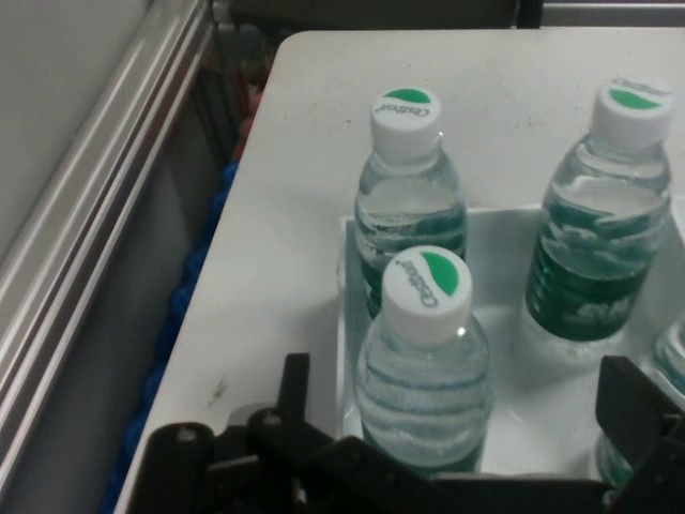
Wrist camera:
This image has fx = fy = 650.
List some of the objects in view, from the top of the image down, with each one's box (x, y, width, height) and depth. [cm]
- clear plastic water bottle: [521, 78, 152, 287]; 30.0 cm
- clear plastic water bottle: [355, 88, 112, 229]; 30.9 cm
- white plastic tray: [336, 201, 349, 277]; 38.3 cm
- clear plastic water bottle: [355, 246, 137, 232]; 24.8 cm

